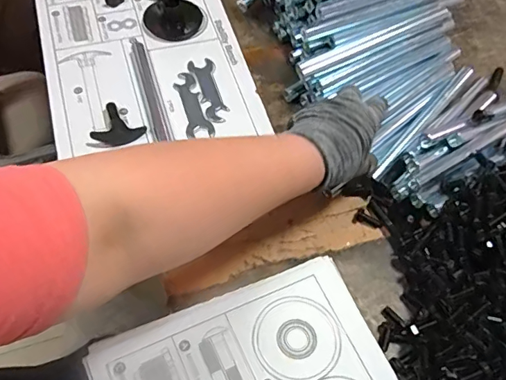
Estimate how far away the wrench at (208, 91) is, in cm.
52.2
